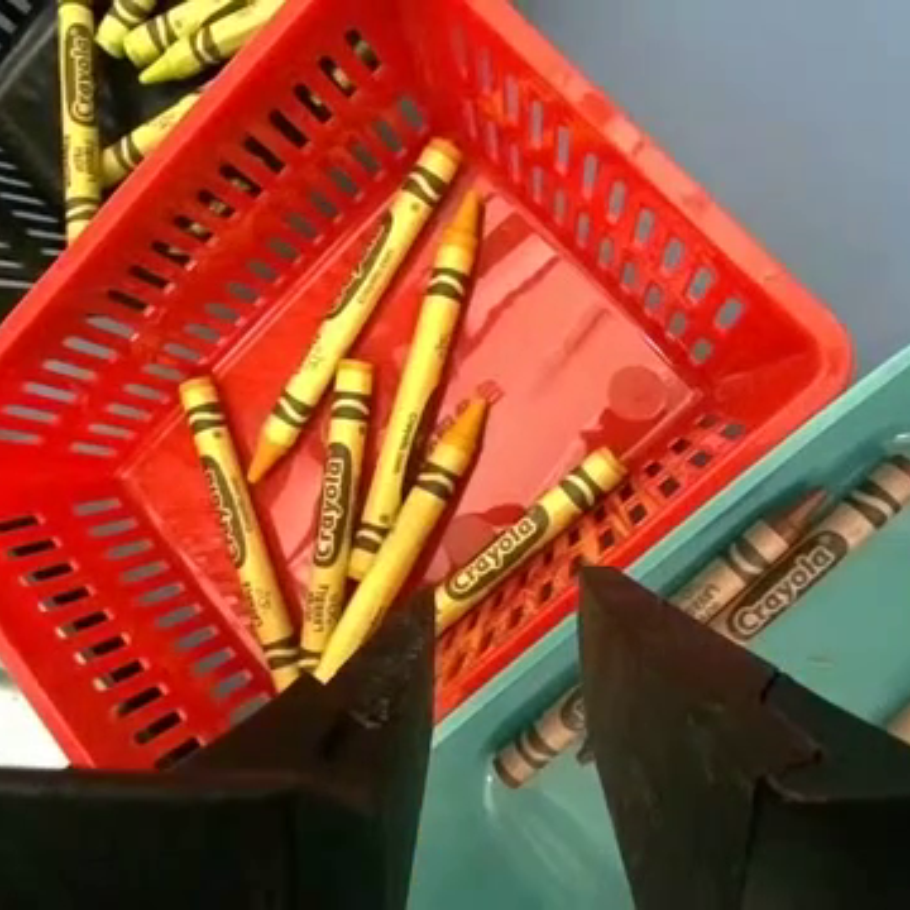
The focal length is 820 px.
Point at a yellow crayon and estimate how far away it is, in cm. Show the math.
Location: (415, 200)
Opposite edges: (249, 477), (448, 146)
Size in the image = √((448 - 249)² + (477 - 146)²) = 386 px
Real size ≈ 8.9 cm
Distance from the camera = focal length · real size / size in the image = 820 · 8.9 / 386 = 18.9 cm
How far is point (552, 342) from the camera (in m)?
0.18
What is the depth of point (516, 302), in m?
0.19
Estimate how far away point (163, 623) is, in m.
0.19
